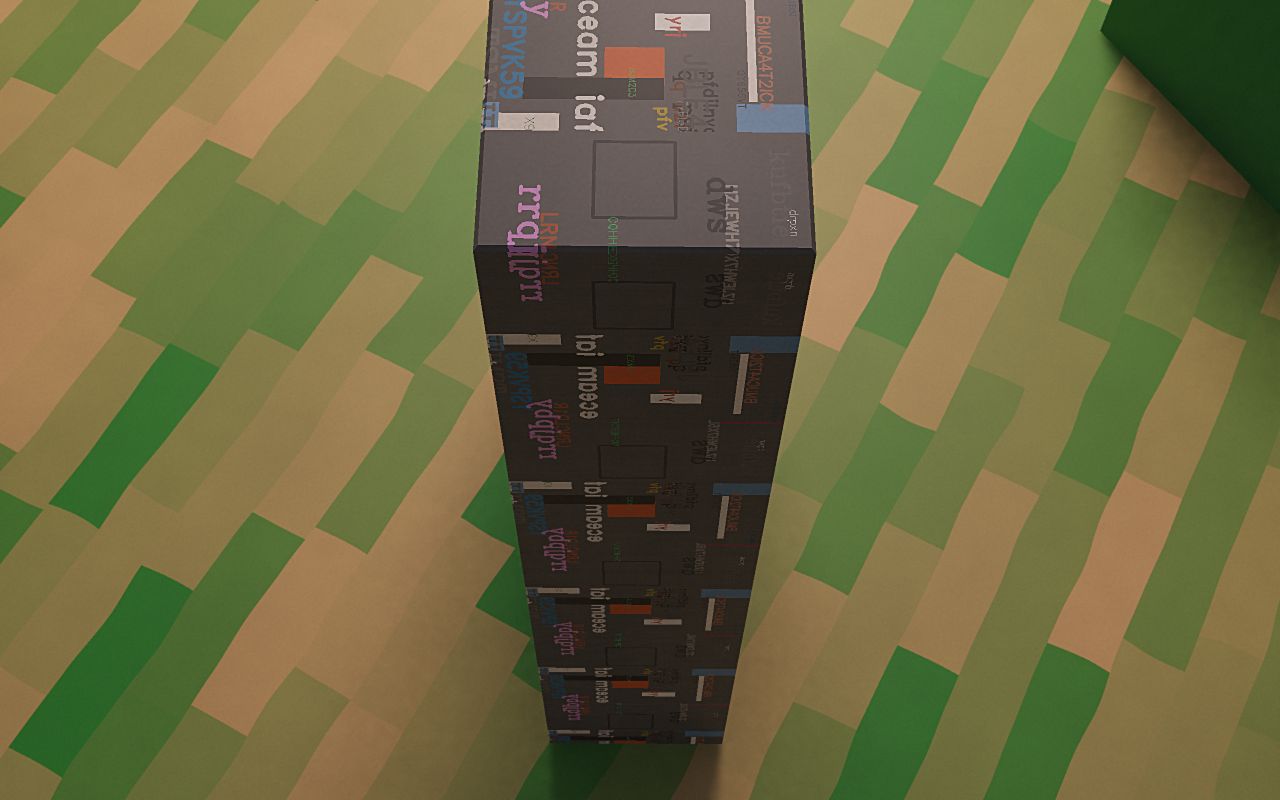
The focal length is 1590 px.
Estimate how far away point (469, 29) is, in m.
0.649
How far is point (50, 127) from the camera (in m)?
0.624
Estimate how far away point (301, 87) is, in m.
0.634
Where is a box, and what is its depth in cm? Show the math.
Pixel: (642, 335)
Endpoints: (492, 372), (793, 372)
Span in the image = 793 - 492 = 301 px
Actual span ≈ 5.5 cm
Distance = focal length · actual span / span in the image = 1590 · 5.5 / 301 = 29.1 cm
